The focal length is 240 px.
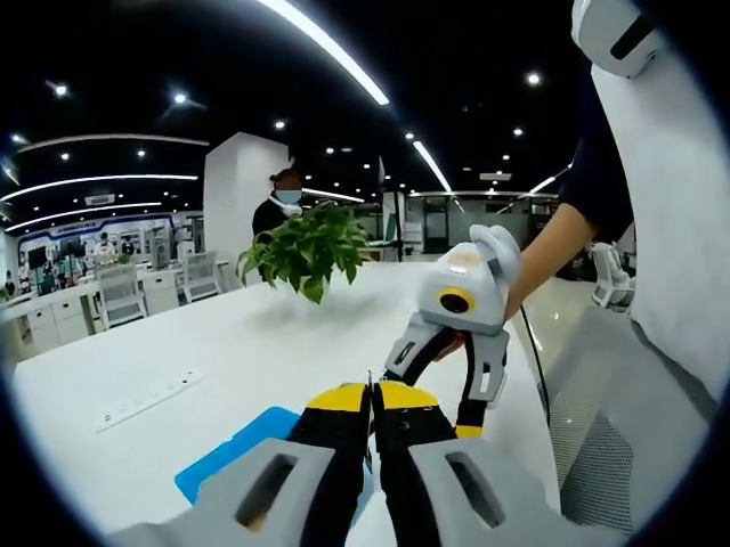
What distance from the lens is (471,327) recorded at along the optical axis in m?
0.186

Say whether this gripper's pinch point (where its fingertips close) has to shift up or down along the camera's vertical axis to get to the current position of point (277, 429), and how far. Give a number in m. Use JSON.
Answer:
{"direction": "down", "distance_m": 0.126}

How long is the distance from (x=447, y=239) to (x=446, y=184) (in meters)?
1.332

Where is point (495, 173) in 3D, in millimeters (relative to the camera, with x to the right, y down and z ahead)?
(2992, -2406, 4853)

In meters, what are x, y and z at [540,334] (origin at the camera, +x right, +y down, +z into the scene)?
(1.844, 0.653, 2.093)

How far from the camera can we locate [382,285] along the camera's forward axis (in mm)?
1096

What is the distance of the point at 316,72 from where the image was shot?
1952mm

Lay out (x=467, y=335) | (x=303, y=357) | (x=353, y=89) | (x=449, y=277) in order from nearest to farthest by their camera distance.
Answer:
(x=449, y=277) < (x=467, y=335) < (x=303, y=357) < (x=353, y=89)

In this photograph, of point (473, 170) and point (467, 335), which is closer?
point (467, 335)

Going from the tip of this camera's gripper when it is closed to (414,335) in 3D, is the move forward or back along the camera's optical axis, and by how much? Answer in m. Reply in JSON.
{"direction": "forward", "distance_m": 0.099}

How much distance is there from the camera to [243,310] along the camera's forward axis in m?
0.764

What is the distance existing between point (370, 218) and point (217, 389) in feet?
16.521

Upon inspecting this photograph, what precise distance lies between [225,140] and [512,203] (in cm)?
598.8

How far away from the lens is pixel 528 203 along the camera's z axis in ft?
15.469

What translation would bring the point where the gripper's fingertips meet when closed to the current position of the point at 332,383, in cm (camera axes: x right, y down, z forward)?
(-6.7, 12.5, 25.9)

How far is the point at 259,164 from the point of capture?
2.964 m

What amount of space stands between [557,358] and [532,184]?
6.097 m

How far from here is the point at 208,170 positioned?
2.906 meters

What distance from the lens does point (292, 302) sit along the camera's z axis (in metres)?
0.861

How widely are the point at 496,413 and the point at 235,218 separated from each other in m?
3.281

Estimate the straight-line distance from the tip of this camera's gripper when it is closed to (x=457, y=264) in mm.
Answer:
102

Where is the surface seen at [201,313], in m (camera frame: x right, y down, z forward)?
(-0.611, 0.143, 0.711)

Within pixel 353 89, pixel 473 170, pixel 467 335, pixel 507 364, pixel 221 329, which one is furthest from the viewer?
pixel 473 170

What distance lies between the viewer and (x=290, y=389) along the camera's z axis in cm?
35.4

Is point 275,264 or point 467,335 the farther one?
point 275,264

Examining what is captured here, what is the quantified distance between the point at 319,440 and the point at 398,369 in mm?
150

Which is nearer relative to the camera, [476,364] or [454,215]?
[476,364]
